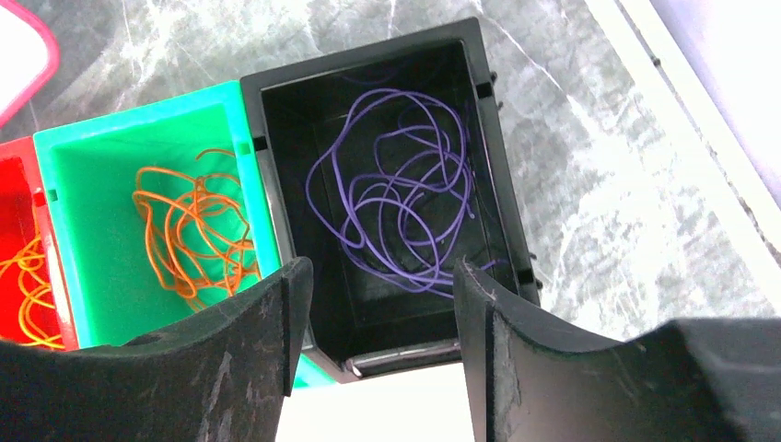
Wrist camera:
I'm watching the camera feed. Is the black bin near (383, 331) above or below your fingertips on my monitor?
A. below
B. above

A.

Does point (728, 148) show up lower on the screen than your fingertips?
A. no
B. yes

A.

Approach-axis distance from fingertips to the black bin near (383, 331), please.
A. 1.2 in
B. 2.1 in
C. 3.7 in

A.

